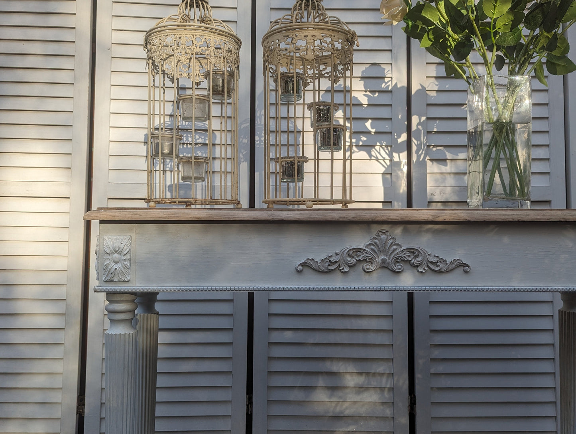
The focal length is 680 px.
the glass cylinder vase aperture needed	12 centimeters
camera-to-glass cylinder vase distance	129 centimeters
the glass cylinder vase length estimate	25 centimeters
